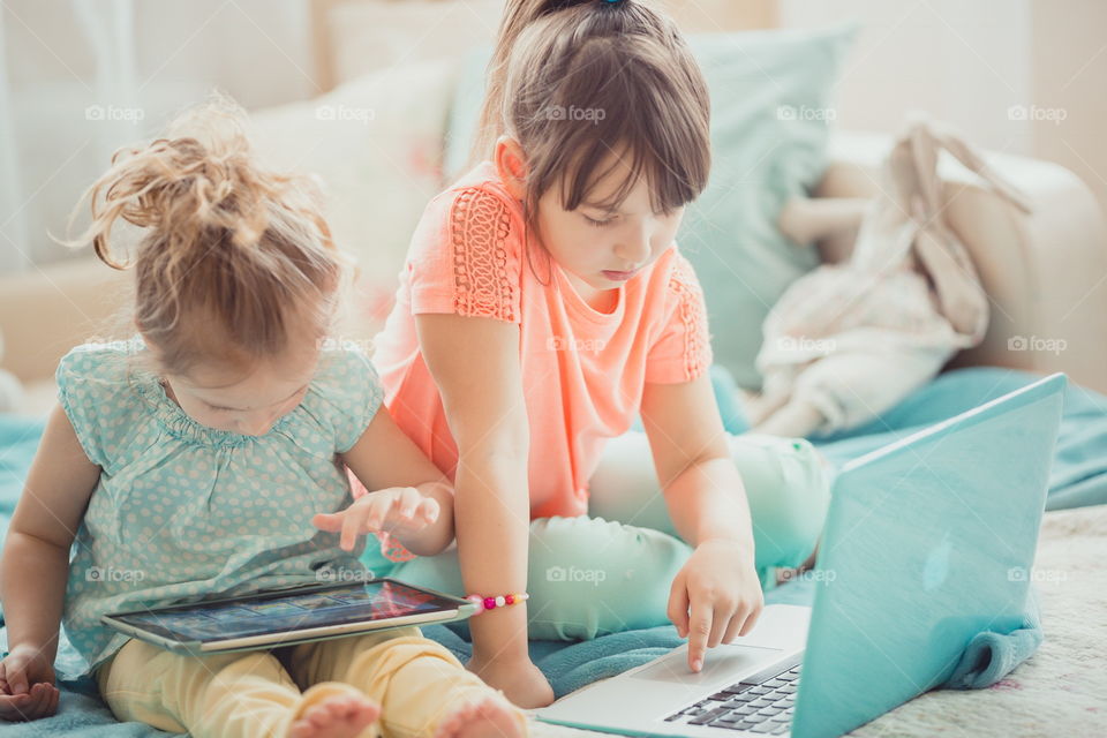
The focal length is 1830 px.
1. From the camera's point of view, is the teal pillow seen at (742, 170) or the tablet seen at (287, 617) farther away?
the teal pillow
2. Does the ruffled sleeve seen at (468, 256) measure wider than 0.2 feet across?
yes
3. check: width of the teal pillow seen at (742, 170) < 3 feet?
yes
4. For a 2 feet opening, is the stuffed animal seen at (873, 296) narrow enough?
yes
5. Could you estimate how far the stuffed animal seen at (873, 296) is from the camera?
~6 feet
